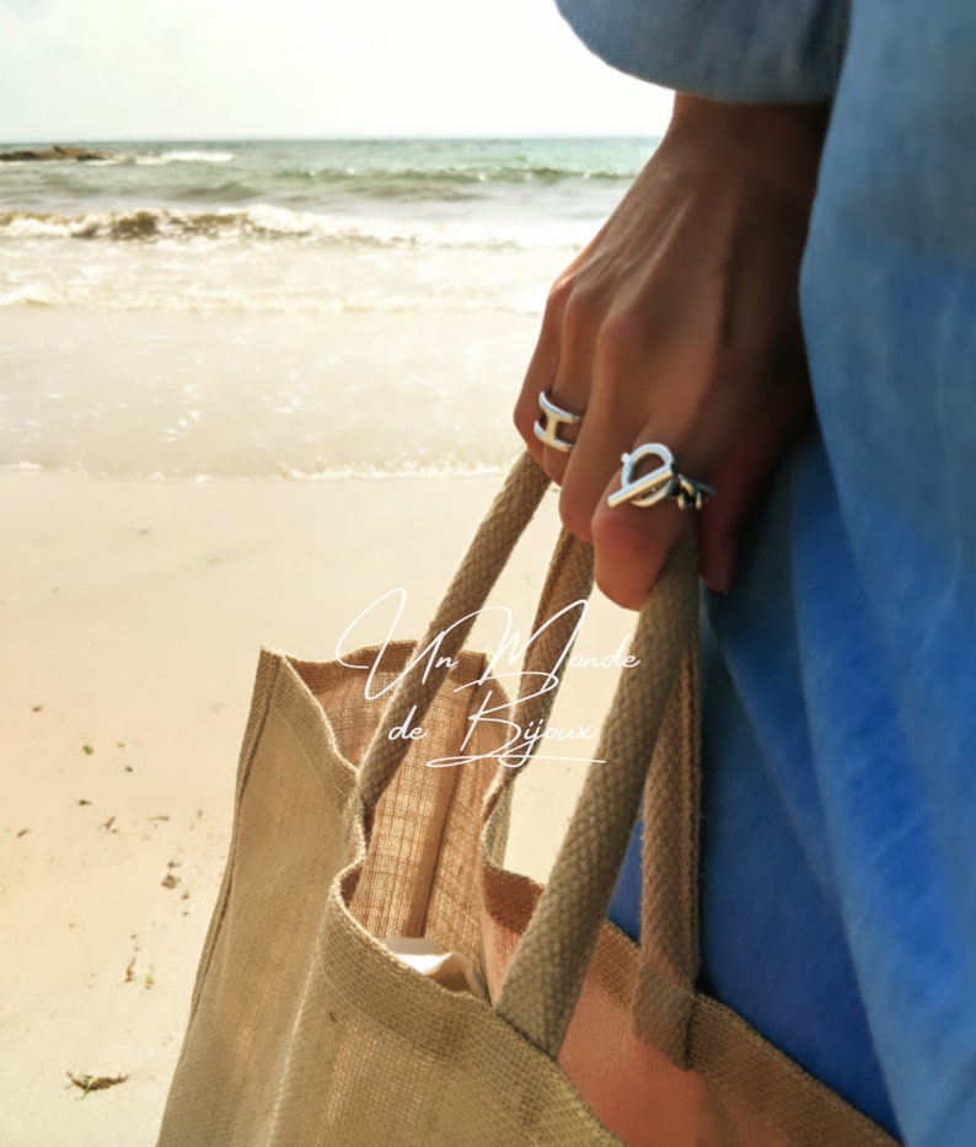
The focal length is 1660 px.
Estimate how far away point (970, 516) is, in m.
0.319
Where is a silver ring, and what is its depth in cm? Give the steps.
Pixel: (658, 481)
Edges: (621, 472), (713, 493)
Size in pixels = sqrt((713 - 621)^2 + (493 - 472)^2) = 94 px
Physical size ≈ 2.4 cm
Depth = focal length * physical size / size in pixels = 1660 * 2.4 / 94 = 42.4 cm
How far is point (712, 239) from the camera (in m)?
0.429
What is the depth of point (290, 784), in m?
0.602
